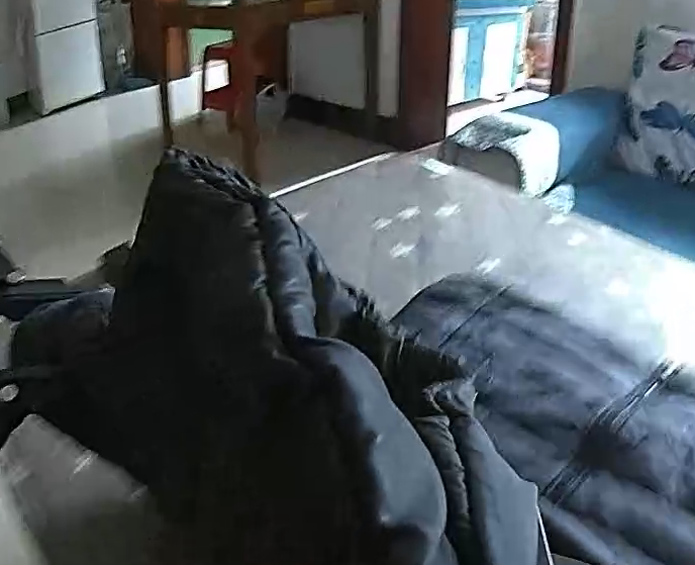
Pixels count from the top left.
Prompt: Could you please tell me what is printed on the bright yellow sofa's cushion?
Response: The sofa is blue; the cushion has butterfly-like shapes.

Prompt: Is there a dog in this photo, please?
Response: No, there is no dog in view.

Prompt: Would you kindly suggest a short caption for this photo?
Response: Dark clothing in a sunlit living room

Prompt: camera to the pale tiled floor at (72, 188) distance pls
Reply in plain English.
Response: The pale tiled floor at (72, 188) lies at roughly 271.7 centimetres from the camera.

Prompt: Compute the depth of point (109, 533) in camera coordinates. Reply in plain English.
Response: Relative to the camera, point (109, 533) sits at a depth of 33.7 centimetres.

